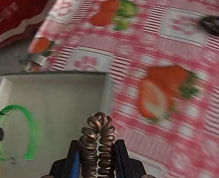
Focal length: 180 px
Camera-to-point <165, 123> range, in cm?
21.1
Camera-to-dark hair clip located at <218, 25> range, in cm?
23.2
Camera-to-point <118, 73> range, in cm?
25.8
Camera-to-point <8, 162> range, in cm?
24.2
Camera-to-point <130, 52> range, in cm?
26.5
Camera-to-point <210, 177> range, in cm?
16.9
